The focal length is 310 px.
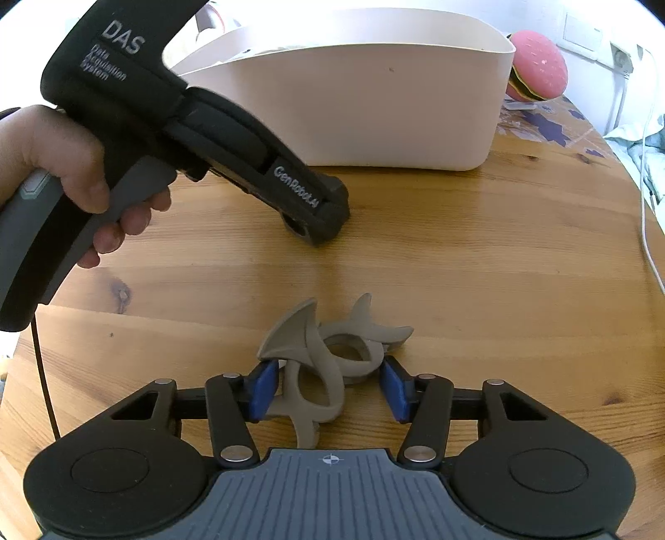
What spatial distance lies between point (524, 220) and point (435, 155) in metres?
0.090

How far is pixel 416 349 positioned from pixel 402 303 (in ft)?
0.105

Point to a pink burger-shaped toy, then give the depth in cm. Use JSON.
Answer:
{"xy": [536, 71], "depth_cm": 21.6}

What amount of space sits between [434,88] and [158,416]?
227 mm

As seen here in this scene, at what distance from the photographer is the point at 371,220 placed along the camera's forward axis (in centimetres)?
23.0

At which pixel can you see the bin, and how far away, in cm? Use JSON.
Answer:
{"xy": [374, 108], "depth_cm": 19.4}

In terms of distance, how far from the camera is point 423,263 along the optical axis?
204 mm

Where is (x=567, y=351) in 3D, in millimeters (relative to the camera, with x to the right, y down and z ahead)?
(157, 40, 153)

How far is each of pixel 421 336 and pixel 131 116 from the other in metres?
0.182

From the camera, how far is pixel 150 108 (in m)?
0.080

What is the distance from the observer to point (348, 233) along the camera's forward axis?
0.227 meters

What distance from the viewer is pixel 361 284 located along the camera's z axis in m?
0.204

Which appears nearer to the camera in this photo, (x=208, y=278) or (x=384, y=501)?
(x=384, y=501)

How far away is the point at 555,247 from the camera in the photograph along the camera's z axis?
7.52 inches

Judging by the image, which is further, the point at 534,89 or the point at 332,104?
the point at 534,89

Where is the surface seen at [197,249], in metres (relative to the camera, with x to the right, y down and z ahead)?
(-0.108, -0.034, 0.249)

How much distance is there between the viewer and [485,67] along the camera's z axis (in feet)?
0.463

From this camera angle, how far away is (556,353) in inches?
6.06
